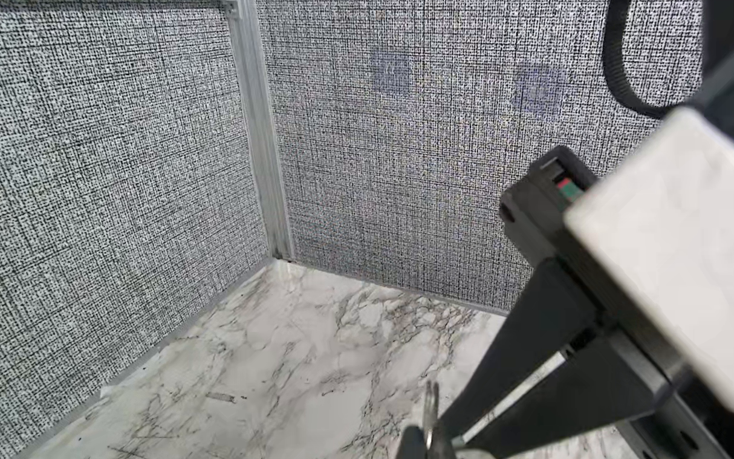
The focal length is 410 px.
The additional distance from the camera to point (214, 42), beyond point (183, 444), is 0.178 metres.
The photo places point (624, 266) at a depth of 0.048 metres.
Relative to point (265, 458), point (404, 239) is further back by 0.281 metres.
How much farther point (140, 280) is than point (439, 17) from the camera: 0.095 metres.
